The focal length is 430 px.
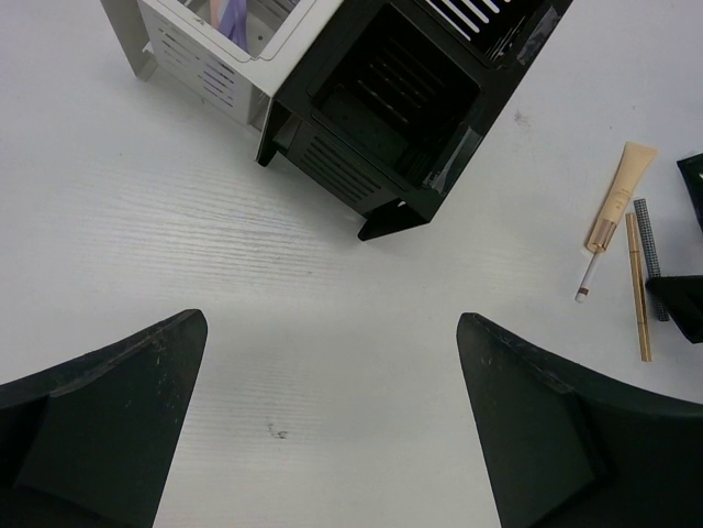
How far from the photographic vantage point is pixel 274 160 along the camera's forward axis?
1.132ft

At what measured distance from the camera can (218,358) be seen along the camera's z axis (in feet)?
1.083

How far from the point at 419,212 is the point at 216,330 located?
0.185 meters

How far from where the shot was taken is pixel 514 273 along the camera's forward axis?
39.9 centimetres

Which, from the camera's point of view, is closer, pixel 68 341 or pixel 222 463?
pixel 68 341

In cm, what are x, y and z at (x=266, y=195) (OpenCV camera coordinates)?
(-6.5, -6.0, 34.3)

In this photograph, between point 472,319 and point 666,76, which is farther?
point 666,76

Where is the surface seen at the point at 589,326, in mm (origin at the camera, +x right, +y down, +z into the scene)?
(238, 55, 419)

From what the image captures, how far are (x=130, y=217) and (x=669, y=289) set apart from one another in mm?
486

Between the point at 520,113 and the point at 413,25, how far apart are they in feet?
0.691

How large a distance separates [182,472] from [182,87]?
0.962ft

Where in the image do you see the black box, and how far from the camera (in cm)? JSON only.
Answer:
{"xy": [406, 99], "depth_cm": 30.1}

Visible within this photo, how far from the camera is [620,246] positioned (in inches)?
17.01

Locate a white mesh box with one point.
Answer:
(209, 55)

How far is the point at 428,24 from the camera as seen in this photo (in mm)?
241

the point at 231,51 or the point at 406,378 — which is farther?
the point at 406,378

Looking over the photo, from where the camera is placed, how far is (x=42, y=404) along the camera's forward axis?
0.071m

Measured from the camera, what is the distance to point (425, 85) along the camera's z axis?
0.908 feet

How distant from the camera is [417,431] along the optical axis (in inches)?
14.57
